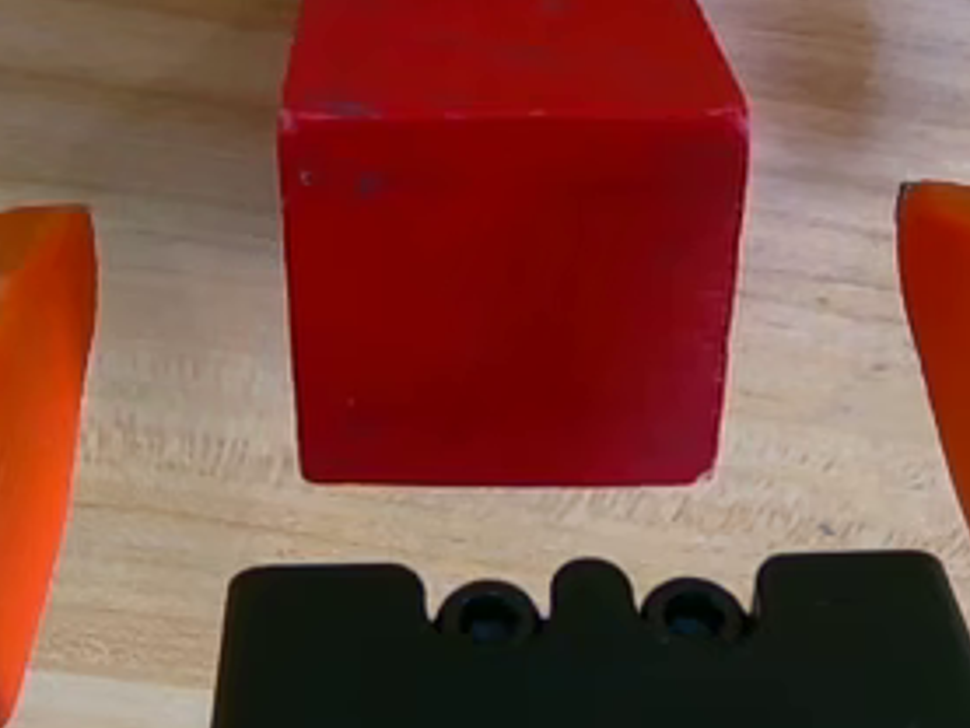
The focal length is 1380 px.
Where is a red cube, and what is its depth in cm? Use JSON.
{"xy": [513, 138], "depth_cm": 11.4}
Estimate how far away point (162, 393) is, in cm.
17.6
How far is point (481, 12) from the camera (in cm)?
13.5
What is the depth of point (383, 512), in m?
0.185
